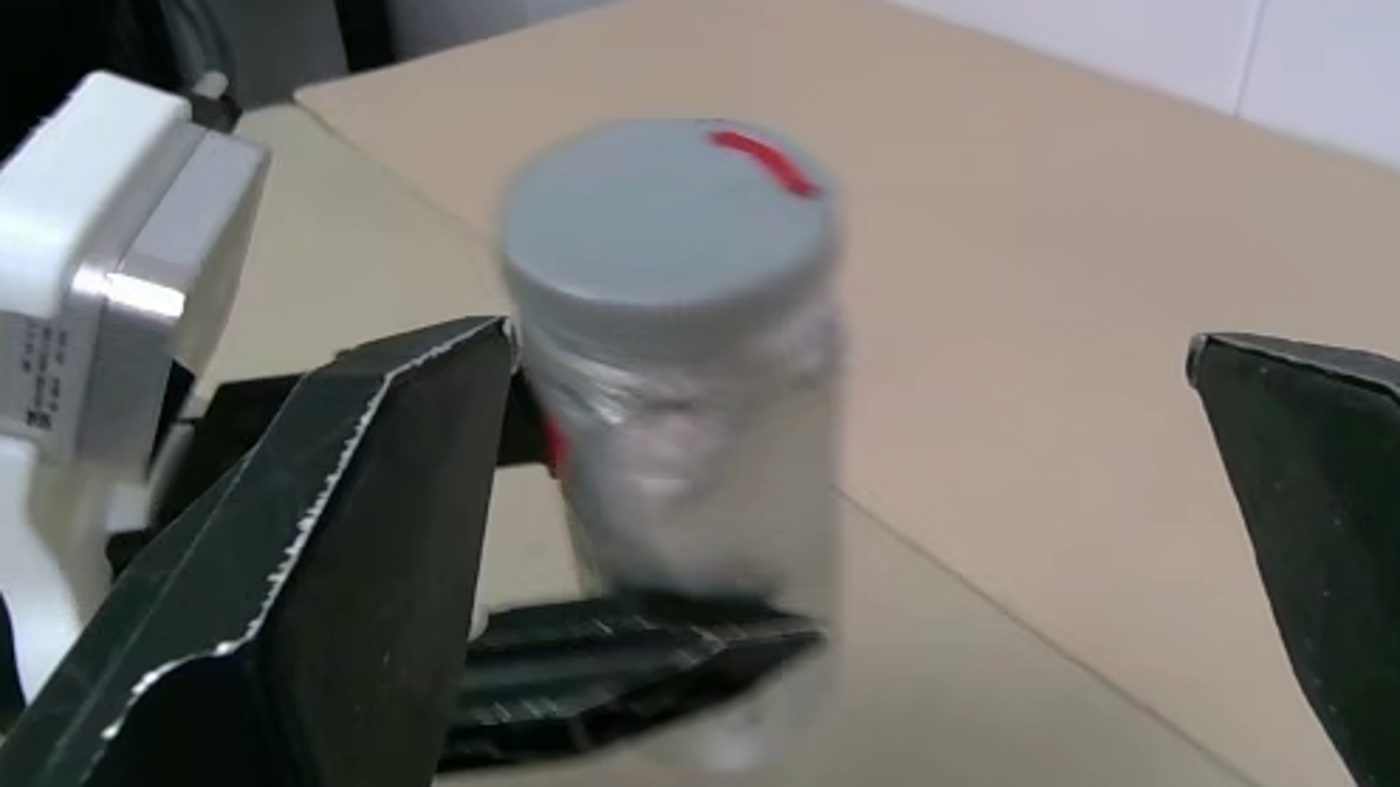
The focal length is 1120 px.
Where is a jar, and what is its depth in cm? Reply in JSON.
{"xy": [684, 407], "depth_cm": 14.7}
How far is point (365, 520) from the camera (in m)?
0.07
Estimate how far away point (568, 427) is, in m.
0.15
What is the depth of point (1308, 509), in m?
0.08
